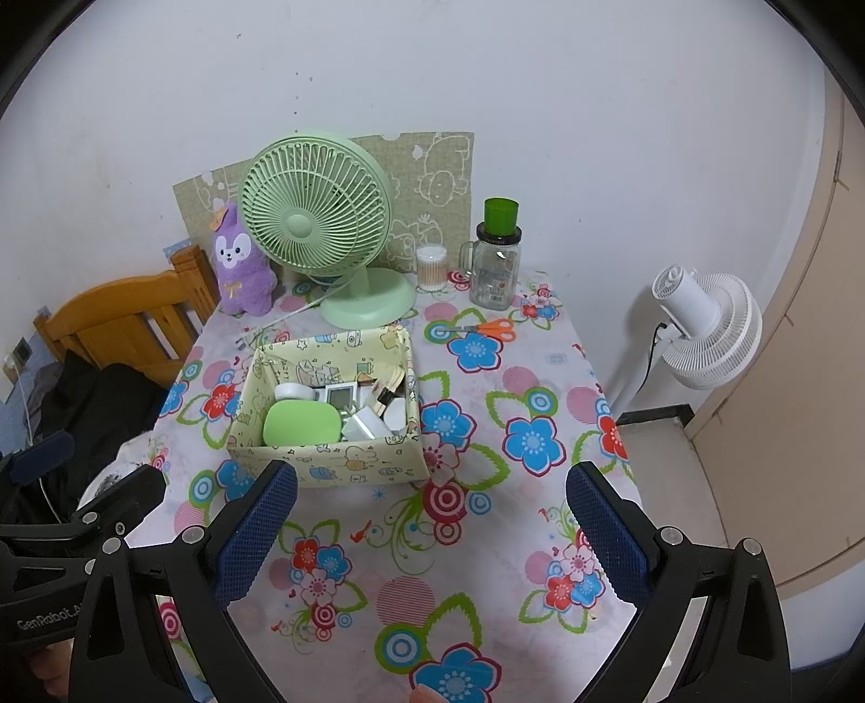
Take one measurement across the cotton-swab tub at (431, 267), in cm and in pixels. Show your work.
Physical size ~ 8.9 cm
Edge pixels: (431, 244), (431, 292)
Apparent size = 292 - 244 = 48 px
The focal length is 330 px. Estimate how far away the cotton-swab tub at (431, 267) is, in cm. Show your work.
Depth = focal length * physical size / apparent size = 330 * 8.9 / 48 = 61.2 cm
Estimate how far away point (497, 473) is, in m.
0.365
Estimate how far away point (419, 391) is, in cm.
44.9
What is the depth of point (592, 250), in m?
0.630
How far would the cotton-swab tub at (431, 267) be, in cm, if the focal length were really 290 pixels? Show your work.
Depth = focal length * physical size / apparent size = 290 * 8.9 / 48 = 53.8 cm
